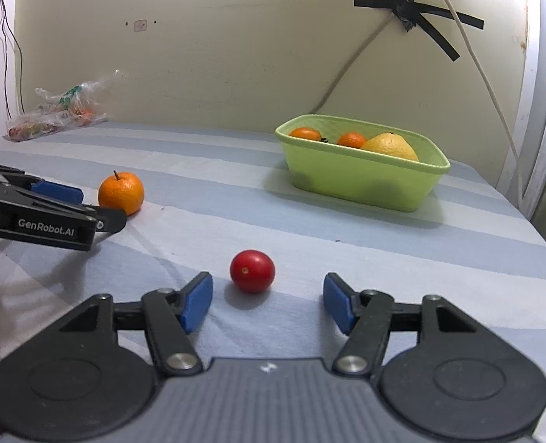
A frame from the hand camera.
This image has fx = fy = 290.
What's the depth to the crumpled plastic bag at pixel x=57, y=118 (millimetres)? ~475 mm
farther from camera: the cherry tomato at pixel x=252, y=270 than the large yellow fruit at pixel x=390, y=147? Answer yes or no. no
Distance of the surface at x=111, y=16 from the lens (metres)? ~0.436 m
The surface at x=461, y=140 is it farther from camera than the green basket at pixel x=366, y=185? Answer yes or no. yes
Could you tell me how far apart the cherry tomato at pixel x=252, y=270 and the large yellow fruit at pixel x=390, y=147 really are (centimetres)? ~17.8 cm
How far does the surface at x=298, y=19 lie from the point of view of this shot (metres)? ~0.395 m
